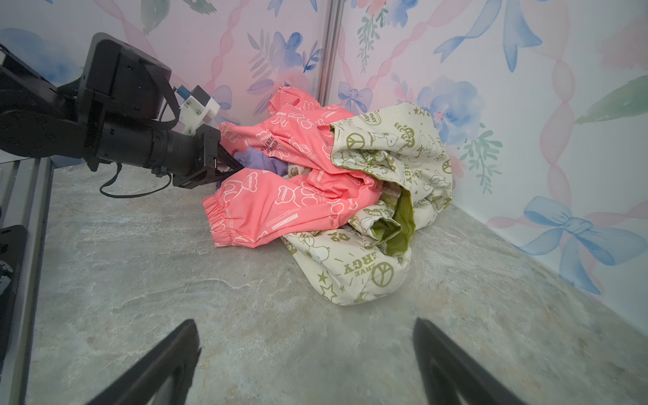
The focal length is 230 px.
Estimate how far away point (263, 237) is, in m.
0.346
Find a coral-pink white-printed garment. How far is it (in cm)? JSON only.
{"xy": [262, 206], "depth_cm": 35.3}
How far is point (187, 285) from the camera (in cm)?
31.6
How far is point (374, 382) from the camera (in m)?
0.260
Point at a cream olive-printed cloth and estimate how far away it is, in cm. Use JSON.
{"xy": [354, 259], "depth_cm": 28.6}
